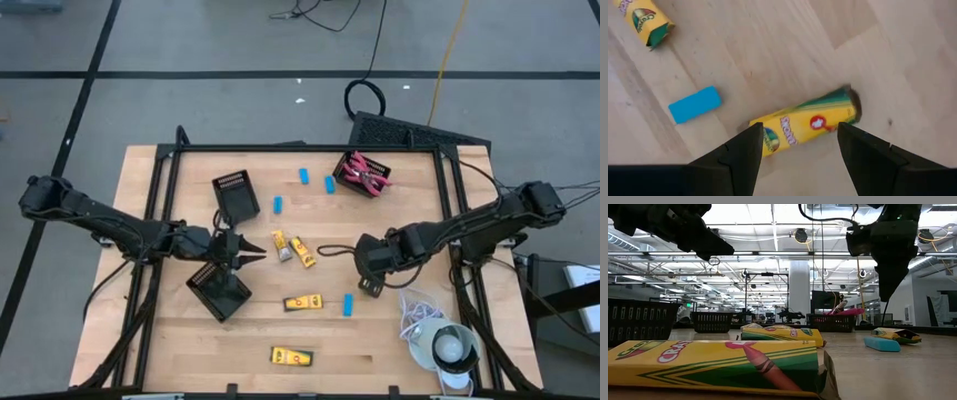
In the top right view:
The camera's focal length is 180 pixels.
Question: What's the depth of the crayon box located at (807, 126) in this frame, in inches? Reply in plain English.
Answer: Measured from the camera, the crayon box located at (807, 126) is 6.4 inches away.

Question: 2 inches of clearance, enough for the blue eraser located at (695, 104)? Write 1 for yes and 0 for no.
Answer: 1

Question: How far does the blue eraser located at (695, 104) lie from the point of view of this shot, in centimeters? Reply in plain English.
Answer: The blue eraser located at (695, 104) appears at a camera distance of 17.5 centimeters.

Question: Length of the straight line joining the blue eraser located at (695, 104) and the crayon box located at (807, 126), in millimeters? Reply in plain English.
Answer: Between the blue eraser located at (695, 104) and the crayon box located at (807, 126), the distance is 112 millimeters.

